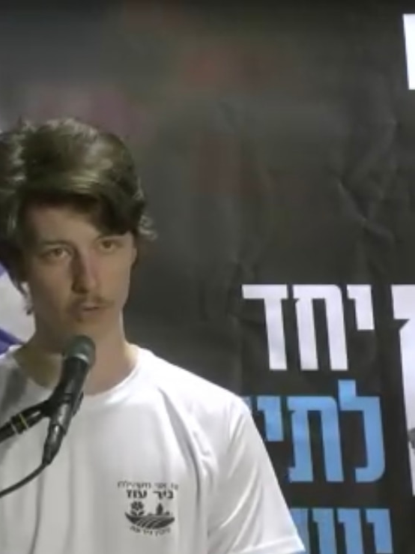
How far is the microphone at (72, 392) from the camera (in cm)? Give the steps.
Edge pixels: (86, 336), (44, 465)
Physical size across the line of sight ≈ 17.8 cm
Apparent size = √((86 − 44)² + (465 − 336)²) = 136 px
Focal length ≈ 3980 px
Distance = focal length × physical size ÷ apparent size = 3980 × 17.8 ÷ 136 = 520.9 cm
